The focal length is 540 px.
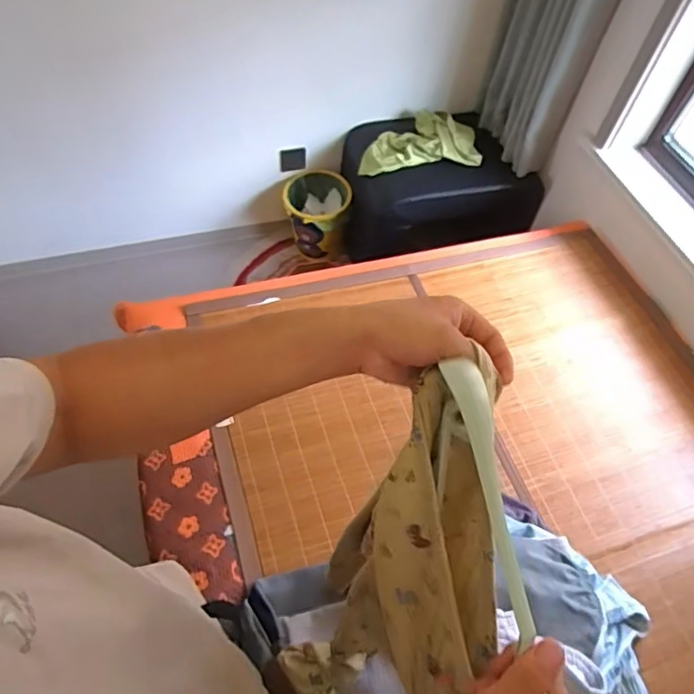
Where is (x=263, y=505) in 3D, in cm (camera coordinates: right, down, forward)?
(-16.7, 31.7, 108.6)

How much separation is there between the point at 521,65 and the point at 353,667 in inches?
71.53

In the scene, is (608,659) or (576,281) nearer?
(608,659)

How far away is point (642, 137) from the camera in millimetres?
1589

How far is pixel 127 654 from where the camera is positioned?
35.4cm

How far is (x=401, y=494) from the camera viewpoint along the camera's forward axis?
49.0cm

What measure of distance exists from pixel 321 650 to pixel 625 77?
163.9 cm

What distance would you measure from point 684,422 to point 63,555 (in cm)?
136.2

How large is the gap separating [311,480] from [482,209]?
3.624 ft

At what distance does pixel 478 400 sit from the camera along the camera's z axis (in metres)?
0.414

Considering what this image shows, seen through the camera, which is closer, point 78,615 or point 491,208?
point 78,615

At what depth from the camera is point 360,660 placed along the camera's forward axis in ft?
2.629

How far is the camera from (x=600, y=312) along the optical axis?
1.440 metres

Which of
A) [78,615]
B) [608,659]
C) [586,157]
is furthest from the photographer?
[586,157]

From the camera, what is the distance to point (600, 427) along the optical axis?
123.2 centimetres

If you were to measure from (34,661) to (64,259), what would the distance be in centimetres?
187.8

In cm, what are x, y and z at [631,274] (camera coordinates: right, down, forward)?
(82.6, -21.0, 157.7)

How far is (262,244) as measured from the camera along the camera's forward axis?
205.6 centimetres

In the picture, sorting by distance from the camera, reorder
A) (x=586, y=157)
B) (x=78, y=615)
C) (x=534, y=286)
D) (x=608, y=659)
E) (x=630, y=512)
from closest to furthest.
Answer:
(x=78, y=615), (x=608, y=659), (x=630, y=512), (x=534, y=286), (x=586, y=157)

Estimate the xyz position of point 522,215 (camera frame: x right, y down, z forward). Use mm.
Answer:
(593, -442, 1830)

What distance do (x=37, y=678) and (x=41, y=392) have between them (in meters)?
0.176

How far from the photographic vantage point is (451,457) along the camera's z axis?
48.2 cm

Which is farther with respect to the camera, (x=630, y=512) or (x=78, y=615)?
(x=630, y=512)
